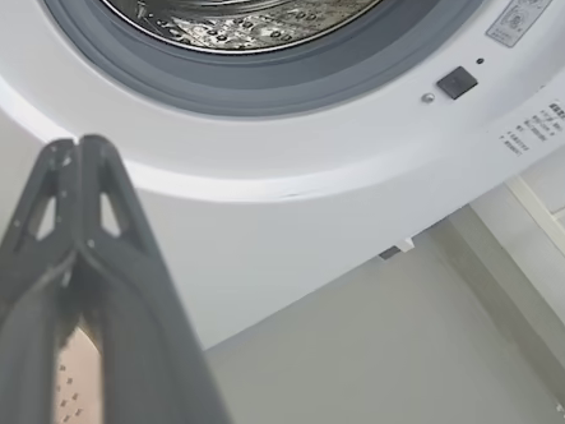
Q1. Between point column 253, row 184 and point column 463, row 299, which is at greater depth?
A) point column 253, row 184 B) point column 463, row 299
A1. B

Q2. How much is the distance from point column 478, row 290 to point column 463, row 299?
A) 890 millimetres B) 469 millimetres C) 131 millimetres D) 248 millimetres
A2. C

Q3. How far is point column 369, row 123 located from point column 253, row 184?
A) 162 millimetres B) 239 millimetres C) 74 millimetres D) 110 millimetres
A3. D

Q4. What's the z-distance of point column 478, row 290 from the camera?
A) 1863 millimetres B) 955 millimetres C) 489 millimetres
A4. A

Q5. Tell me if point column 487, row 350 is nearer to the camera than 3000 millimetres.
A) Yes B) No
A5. A

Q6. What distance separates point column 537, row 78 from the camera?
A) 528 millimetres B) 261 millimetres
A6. A

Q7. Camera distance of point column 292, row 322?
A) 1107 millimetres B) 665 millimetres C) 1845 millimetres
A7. A

